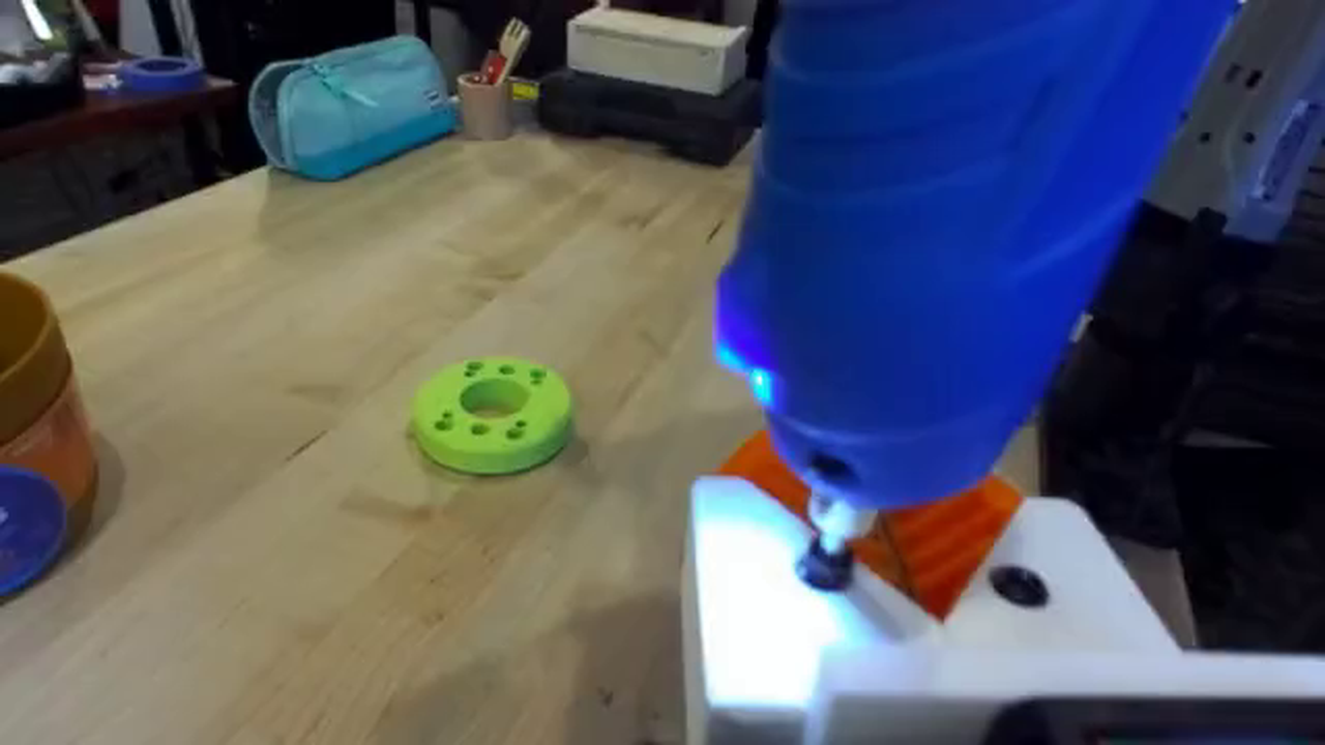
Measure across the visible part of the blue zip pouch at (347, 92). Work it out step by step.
Physical size ≈ 11.2 cm
Edge pixels: (338, 51), (364, 168)
Size in pixels = √((364 − 338)² + (168 − 51)²) = 120 px
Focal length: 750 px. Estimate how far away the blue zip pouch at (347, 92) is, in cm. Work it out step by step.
Depth = focal length × physical size ÷ size in pixels = 750 × 11.2 ÷ 120 = 70.0 cm
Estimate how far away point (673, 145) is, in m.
0.863
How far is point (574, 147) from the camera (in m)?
0.858
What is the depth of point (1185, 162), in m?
0.354
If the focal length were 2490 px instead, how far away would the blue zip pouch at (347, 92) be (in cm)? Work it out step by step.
Depth = focal length × physical size ÷ size in pixels = 2490 × 11.2 ÷ 120 = 232.4 cm
